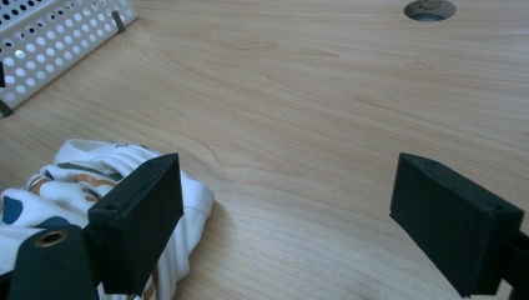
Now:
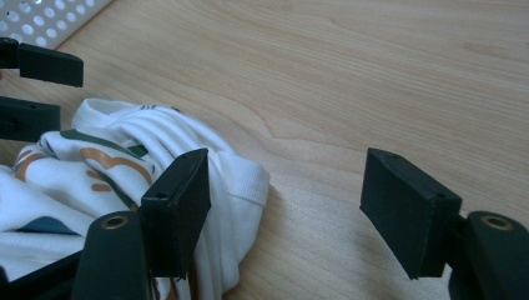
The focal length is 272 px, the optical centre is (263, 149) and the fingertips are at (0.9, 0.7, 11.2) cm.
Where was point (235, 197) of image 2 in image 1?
[186, 208]
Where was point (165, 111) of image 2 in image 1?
[135, 148]
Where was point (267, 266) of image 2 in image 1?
[214, 261]
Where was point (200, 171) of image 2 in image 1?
[165, 179]
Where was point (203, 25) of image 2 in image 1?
[168, 78]
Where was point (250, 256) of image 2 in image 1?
[196, 253]
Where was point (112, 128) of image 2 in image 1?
[95, 161]
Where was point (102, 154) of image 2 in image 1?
[91, 178]
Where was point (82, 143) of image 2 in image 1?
[76, 171]
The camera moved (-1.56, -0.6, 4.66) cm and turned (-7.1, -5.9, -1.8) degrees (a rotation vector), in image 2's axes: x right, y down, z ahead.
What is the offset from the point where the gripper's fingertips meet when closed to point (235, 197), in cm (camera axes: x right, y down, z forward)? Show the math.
Match in image 1: (186, 208)
Lens distortion: small
Without the rotation = (186, 208) rotated by (7.1, 5.9, 1.8) degrees = (215, 171)
Disparity in y = 171 - 197 = -26 px
Pixels from centre = 171 - 149 = 22 px
Depth = (focal length * move down - pixels from centre * move ahead) / disparity = (272 * (-0.6) - 22 * 4.66) / (-26) = (-163.2 - 102.52) / (-26) = -265.72 / (-26) = 10.2 cm
Right of the camera = (x - centre x) * depth / focal length = (235 - 263) * 10.2 / 272 = -1.0 cm
Down from the camera = (y - centre y) * depth / focal length = (197 - 149) * 10.2 / 272 = 1.8 cm
Offset = (right, down, depth) - fingertips = (-1.0, 1.8, 10.2) - (0.9, 0.7, 11.2) = (-1.9, 1.1, -1.0) cm
Between the fingers? yes
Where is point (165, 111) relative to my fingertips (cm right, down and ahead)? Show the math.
Match in image 1: (135, 148)
Lens distortion: small
Without the rotation = (135, 148) rotated by (7.1, 5.9, 1.8) degrees = (167, 111)
Disparity in x = 167 - 165 = 2 px, too small to triangulate
Depth: about 12.5 cm
Right of the camera = (x - centre x) * depth / focal length = (165 - 263) * 12.5 / 272 = -4.5 cm
Down from the camera = (y - centre y) * depth / focal length = (111 - 149) * 12.5 / 272 = -1.7 cm
Offset = (right, down, depth) - fingertips = (-4.5, -1.7, 12.5) - (0.9, 0.7, 11.2) = (-5.4, -2.4, 1.3) cm
Between the fingers? no
